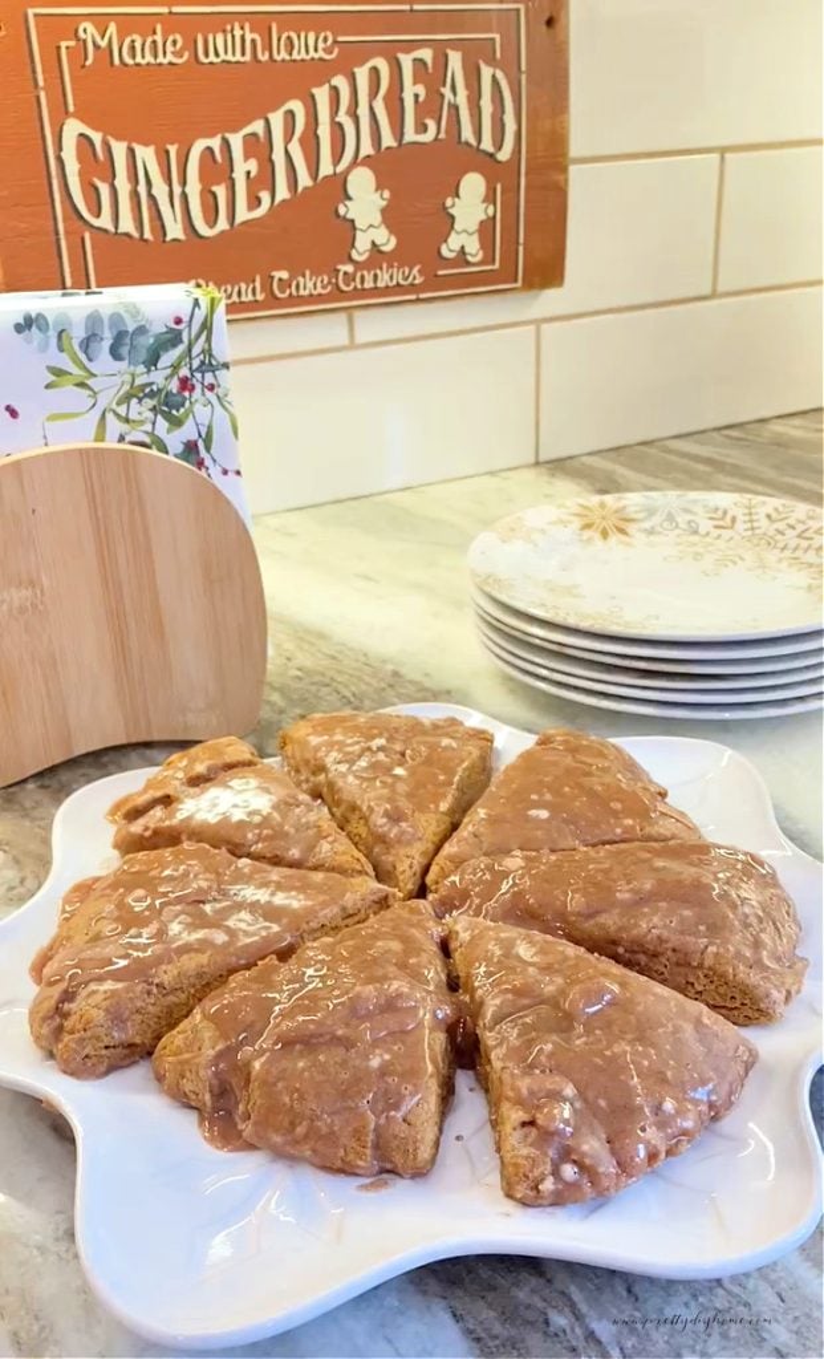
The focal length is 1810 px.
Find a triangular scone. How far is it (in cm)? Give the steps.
Pixel: (652, 916)
Endpoints: (458, 869), (804, 962)
Size in the image = √((804 - 458)² + (962 - 869)²) = 358 px
Physical size ≈ 10.5 cm
Distance = focal length × physical size / size in the image = 1810 × 10.5 / 358 = 53.1 cm
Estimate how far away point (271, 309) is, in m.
0.78
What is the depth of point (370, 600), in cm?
74.5
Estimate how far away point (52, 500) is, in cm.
60.3
